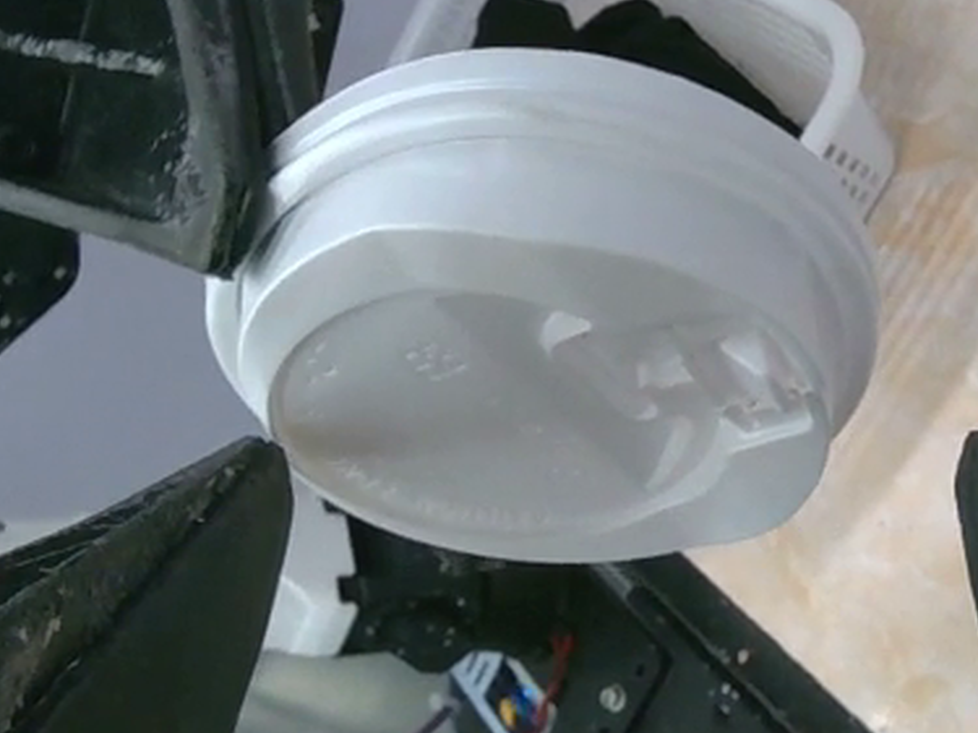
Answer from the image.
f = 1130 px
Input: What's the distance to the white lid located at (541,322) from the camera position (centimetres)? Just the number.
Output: 12.9
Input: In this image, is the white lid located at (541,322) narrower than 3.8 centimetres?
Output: No.
